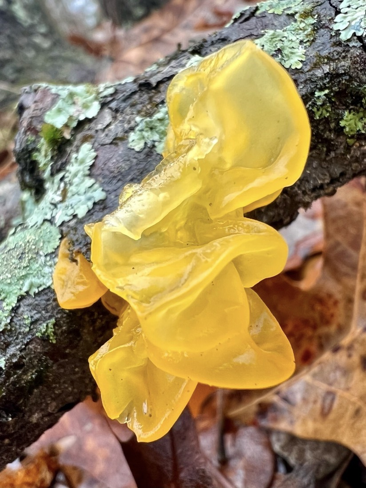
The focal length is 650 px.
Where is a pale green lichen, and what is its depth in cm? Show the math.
Position in the image: (63, 189)
Endpoints: (29, 225), (96, 153)
Apparent span = √((96 - 29)² + (225 - 153)²) = 98 px
Real span ≈ 1.4 cm
Depth = focal length × real span / apparent span = 650 × 1.4 / 98 = 9.3 cm
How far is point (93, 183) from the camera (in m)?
0.093
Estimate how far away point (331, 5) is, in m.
0.091
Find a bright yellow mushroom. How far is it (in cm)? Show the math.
Position in the image: (200, 243)
Endpoints: (147, 439), (252, 44)
Apparent span = √((252 - 147)² + (439 - 44)²) = 409 px
Real span ≈ 5.0 cm
Depth = focal length × real span / apparent span = 650 × 5.0 / 409 = 7.9 cm
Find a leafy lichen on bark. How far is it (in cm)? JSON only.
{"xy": [150, 131], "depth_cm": 9.4}
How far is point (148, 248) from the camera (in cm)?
8.1
